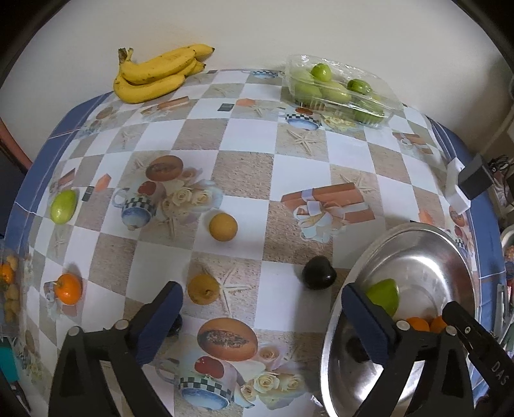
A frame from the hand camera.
Rotating the picture 90 degrees counterclockwise, which would sit farther left, the small yellow fruit at pixel (224, 225) or the green fruit at pixel (384, 294)? The small yellow fruit
Measuring horizontal pixel position from the image's left edge, is the small yellow fruit at pixel (224, 225) farther from that edge than the dark fruit at pixel (318, 274)? No
Sweeping a vertical line from the image's left edge toward its right, would it reach the dark fruit at pixel (318, 274) before the small yellow fruit at pixel (224, 225)? No
